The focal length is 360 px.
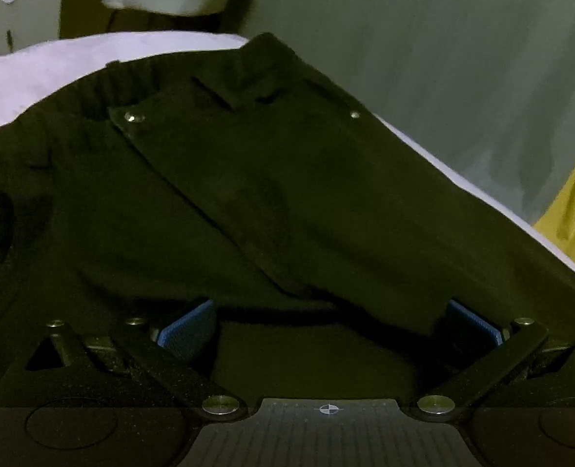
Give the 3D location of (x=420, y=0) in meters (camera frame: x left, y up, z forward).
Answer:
(-0.346, 0.629, 0.797)

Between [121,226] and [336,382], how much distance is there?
0.404 ft

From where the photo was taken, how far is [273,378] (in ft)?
0.474

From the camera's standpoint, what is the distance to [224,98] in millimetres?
262

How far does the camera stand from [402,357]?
0.163 m

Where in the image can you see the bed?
[9,78]

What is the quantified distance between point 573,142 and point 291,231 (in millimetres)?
853

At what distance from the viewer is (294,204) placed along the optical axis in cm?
19.2

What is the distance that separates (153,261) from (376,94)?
1000mm

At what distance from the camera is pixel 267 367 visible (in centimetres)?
14.8

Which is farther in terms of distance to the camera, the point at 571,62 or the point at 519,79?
the point at 519,79

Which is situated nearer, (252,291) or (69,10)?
(252,291)

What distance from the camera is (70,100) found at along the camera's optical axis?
0.209m

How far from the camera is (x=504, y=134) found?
31.08 inches

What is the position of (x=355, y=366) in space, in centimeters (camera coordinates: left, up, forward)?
(-2.9, -6.0, 15.6)

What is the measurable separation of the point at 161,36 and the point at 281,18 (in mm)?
887

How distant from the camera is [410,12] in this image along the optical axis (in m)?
0.834

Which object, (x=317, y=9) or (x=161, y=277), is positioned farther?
(x=317, y=9)
